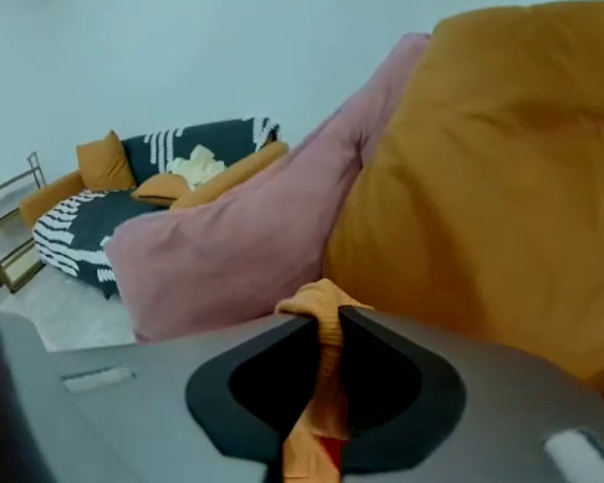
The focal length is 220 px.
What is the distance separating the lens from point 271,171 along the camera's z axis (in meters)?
0.343

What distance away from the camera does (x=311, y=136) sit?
35.2 cm

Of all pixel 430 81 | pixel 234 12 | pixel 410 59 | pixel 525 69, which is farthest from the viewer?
pixel 234 12

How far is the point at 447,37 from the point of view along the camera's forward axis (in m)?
0.200

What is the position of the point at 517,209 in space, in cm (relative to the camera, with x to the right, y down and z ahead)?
(17.2, -1.8, 12.9)

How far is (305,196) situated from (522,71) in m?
0.310

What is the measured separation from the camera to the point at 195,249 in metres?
0.272

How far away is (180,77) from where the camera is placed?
89.7cm

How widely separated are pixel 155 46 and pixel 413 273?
4.940 feet

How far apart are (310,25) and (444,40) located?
729mm

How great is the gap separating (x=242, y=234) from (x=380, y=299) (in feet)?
0.607

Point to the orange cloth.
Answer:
(310, 438)

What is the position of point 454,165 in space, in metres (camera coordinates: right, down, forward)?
(0.145, -0.069, 0.173)

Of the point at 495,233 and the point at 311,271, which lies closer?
the point at 495,233

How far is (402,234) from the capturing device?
21.2 centimetres

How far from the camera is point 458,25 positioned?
182 mm

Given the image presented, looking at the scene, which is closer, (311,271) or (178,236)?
(178,236)

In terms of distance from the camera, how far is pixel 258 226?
297 millimetres
